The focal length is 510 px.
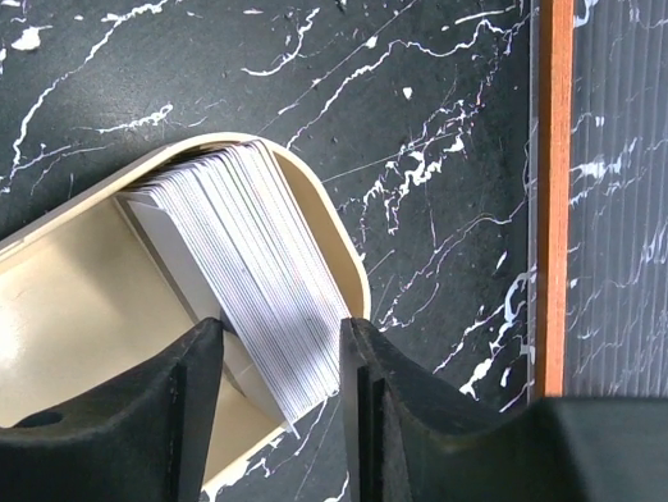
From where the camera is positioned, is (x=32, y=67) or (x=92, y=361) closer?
(x=32, y=67)

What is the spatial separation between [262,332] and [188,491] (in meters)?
0.057

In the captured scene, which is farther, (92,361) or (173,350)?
(92,361)

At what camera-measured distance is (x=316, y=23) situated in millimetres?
201

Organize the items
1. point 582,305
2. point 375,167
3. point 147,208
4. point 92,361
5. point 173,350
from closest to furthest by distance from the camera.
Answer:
point 173,350 → point 147,208 → point 92,361 → point 375,167 → point 582,305

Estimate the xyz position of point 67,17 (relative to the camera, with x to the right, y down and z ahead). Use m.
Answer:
(-0.087, -0.077, 0.162)

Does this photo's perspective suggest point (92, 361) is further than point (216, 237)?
Yes

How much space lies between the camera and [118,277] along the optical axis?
0.594 ft

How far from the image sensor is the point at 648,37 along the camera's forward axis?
0.288 meters

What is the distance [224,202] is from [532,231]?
19.3cm

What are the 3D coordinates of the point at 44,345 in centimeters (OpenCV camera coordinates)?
(-10.4, 3.4, 17.4)

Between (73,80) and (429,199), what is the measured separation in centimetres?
15.5

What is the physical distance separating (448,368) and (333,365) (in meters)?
0.123

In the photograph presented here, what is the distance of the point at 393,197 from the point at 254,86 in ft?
0.259

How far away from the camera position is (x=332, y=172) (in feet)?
0.706

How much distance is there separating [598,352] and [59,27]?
1.079 feet

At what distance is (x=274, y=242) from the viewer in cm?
14.4

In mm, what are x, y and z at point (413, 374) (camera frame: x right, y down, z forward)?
(15, 24, 97)

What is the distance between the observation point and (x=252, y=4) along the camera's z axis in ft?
0.618

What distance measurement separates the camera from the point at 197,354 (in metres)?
0.108

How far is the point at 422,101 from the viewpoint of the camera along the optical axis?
23.0 cm

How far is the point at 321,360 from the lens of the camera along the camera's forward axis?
158 millimetres

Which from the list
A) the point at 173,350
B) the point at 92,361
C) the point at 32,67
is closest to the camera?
the point at 173,350
